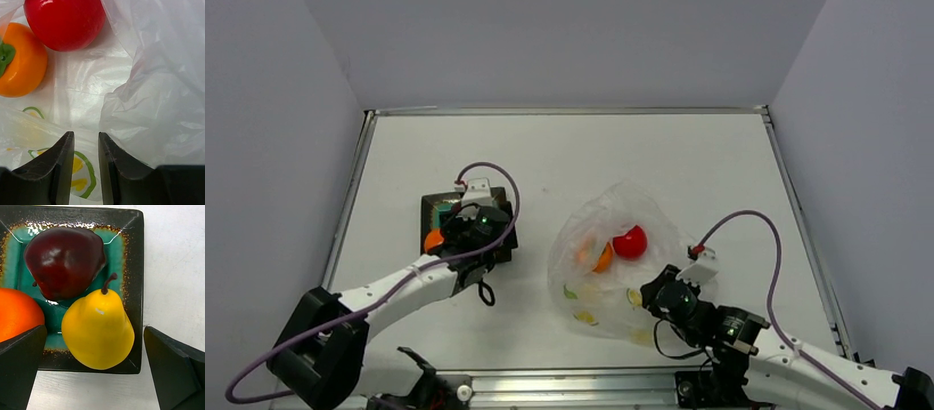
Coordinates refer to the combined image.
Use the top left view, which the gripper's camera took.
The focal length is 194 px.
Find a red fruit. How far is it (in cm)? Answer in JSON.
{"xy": [64, 17], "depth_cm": 16.7}
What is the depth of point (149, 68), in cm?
18.6
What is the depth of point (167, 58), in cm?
17.5
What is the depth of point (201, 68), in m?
0.160
